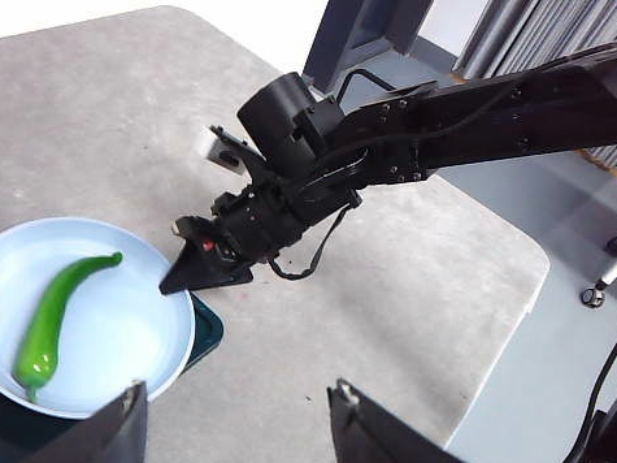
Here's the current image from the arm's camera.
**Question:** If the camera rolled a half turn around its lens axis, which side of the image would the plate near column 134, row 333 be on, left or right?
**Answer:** right

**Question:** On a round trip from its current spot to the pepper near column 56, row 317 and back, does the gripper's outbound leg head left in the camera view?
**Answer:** yes

